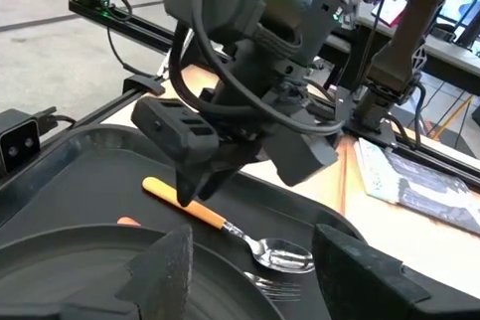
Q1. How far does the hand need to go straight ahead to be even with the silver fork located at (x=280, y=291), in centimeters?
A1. 14.6 cm

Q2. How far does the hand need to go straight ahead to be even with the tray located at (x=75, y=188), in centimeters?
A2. 19.4 cm

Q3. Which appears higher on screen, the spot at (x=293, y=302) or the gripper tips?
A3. the gripper tips

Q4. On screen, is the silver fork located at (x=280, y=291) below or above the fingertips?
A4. below

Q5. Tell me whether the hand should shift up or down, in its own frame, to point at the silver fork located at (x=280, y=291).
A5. down

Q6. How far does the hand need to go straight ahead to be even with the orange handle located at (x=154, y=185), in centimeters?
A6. 21.9 cm

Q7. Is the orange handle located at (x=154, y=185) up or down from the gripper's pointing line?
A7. down

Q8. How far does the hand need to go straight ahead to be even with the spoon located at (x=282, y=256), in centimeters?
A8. 18.0 cm

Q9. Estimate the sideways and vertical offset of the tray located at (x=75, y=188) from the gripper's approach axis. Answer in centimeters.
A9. 15.7 cm to the left / 6.2 cm down

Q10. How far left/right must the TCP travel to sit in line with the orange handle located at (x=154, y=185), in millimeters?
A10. 86 mm to the left

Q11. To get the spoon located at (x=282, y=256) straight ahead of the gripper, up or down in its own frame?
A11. down

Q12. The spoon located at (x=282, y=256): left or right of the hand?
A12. right

